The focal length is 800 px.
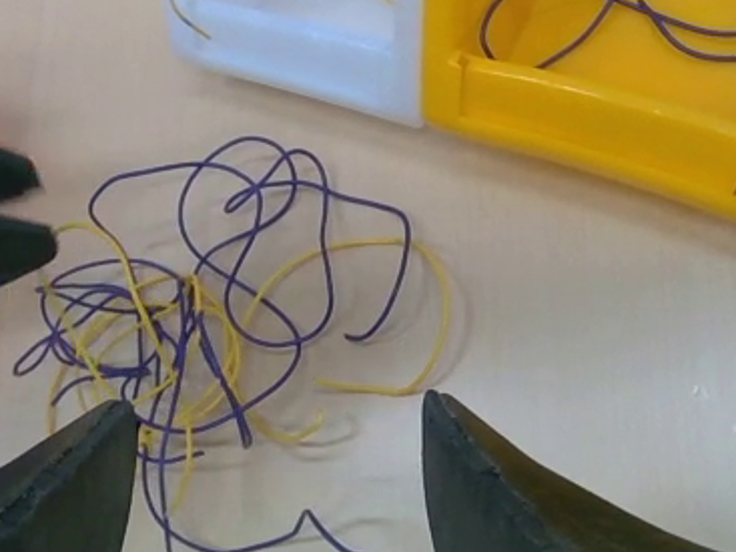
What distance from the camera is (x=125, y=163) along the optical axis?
369 mm

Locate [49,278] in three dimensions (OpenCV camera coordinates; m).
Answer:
(-0.152, 0.001, 0.367)

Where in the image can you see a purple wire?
(702, 19)

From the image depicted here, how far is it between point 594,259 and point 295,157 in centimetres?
12.9

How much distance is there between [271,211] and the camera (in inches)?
13.07

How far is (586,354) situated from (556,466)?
0.128ft

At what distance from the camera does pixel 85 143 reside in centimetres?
38.1

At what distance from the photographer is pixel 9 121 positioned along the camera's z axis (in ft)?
1.330

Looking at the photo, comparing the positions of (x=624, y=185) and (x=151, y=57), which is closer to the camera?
(x=624, y=185)

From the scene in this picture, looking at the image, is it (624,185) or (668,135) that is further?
(624,185)

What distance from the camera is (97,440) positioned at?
11.7 centimetres

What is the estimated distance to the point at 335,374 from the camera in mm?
302

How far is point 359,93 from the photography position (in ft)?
0.967

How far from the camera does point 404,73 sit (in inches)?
10.89

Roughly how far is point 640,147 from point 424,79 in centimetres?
7.4

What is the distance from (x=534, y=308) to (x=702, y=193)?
6.7 centimetres

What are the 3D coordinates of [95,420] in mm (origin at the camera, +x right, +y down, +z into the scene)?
(-44, 23, 125)

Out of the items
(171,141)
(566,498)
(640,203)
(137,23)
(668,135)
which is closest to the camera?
(566,498)
